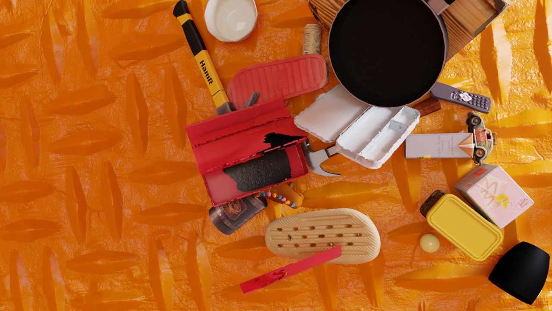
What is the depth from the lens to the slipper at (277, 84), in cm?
85.7
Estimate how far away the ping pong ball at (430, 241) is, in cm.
82.5
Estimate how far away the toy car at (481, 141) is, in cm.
79.4
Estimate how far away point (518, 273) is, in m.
0.74
